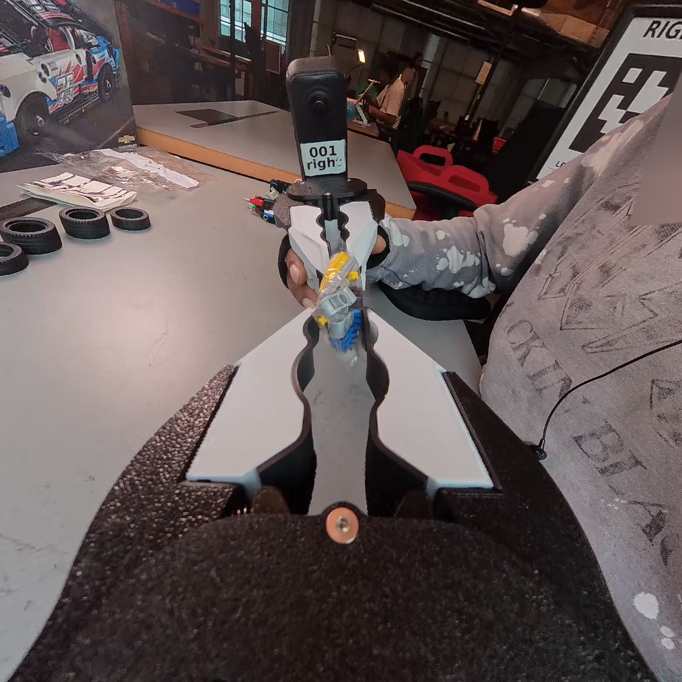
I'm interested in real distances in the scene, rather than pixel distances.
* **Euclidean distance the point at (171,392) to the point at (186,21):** 4209 mm.
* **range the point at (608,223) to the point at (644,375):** 139 mm.
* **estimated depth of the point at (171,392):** 227 mm.
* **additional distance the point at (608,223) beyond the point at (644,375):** 56 mm.
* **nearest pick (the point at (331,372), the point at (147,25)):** The point at (331,372).
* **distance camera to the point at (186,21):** 2738 mm.
